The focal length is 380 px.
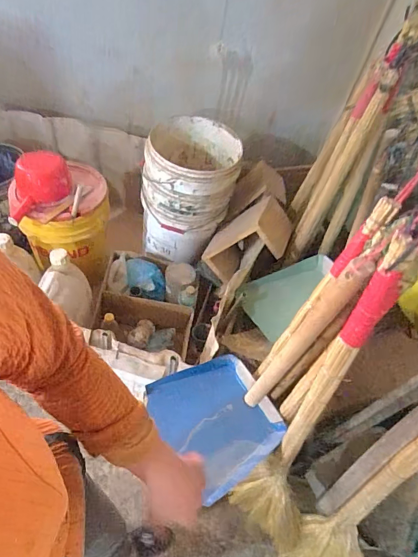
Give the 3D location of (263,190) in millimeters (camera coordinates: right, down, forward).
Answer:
(172, -283, 1417)

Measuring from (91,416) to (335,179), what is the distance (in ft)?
3.540

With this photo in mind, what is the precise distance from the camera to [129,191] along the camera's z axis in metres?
1.804

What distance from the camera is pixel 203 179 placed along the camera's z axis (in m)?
1.223

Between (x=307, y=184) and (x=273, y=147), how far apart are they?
1.555 ft

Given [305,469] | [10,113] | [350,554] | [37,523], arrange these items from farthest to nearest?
[10,113]
[305,469]
[350,554]
[37,523]

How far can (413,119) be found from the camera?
32.25 inches

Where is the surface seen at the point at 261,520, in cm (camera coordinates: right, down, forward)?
(15.6, 73.4, 108.4)

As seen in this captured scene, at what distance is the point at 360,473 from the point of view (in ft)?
2.751

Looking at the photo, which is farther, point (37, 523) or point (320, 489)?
point (320, 489)

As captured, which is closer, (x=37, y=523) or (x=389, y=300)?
(x=37, y=523)

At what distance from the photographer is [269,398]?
0.894m

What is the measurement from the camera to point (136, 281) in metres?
1.363

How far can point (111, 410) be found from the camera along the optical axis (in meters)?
0.387

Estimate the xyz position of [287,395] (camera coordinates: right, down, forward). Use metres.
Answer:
(0.169, 0.269, 0.853)

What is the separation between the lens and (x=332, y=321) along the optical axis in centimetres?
68.3

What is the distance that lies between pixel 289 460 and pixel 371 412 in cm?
20.9

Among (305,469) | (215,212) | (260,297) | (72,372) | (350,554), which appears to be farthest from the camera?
(215,212)

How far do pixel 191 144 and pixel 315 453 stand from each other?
1.093 meters

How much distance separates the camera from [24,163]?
124.2 centimetres

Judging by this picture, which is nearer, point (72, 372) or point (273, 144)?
point (72, 372)

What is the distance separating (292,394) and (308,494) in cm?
33.9

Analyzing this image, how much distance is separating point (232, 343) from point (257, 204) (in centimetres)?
53.3
